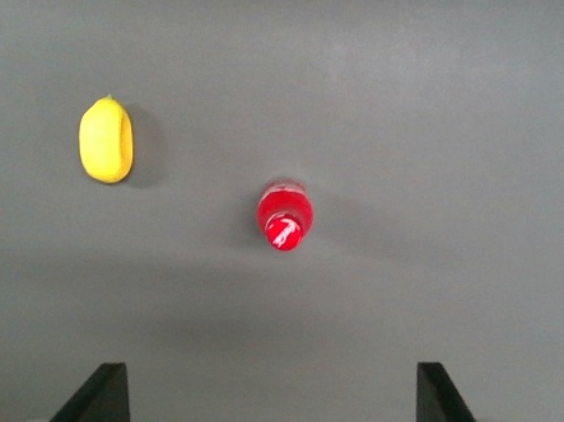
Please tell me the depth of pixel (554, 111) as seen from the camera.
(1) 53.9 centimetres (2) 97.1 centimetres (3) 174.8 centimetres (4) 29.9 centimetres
(1) 53.9 centimetres
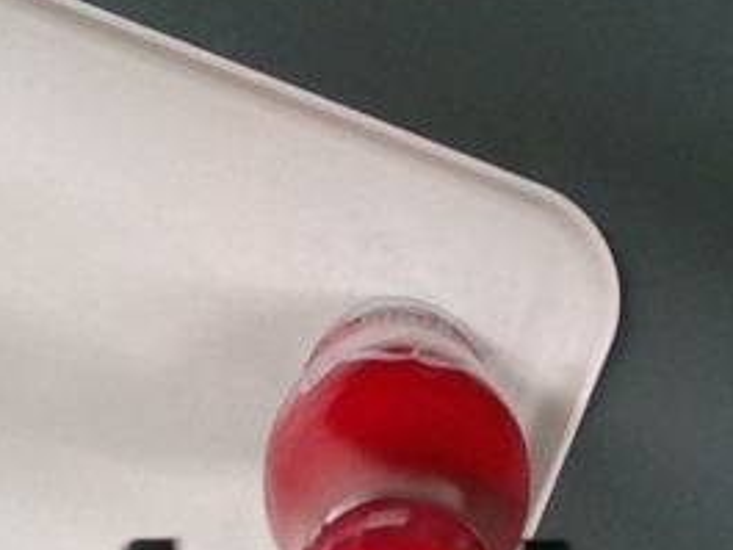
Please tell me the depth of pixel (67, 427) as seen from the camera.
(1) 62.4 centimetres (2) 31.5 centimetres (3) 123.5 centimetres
(2) 31.5 centimetres
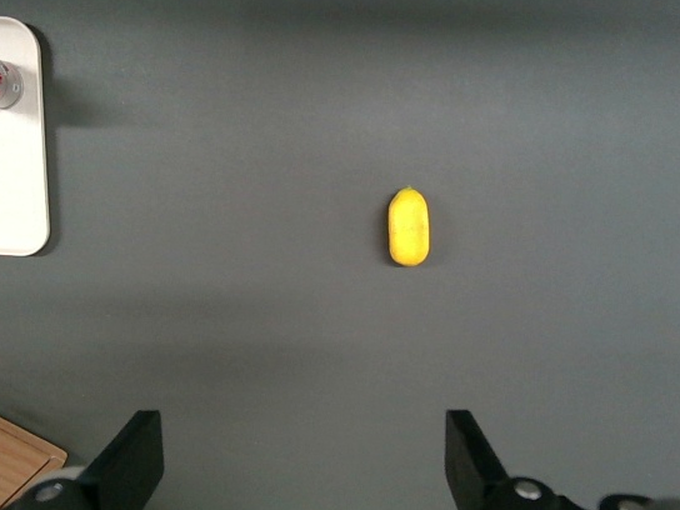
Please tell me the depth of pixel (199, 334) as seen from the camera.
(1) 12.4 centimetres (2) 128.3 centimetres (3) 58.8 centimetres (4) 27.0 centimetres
(3) 58.8 centimetres
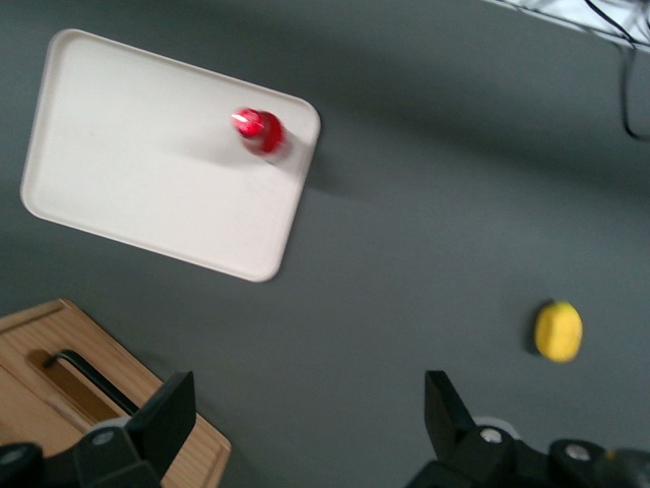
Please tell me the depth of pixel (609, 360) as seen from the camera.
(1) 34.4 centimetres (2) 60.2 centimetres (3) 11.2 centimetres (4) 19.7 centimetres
(2) 60.2 centimetres
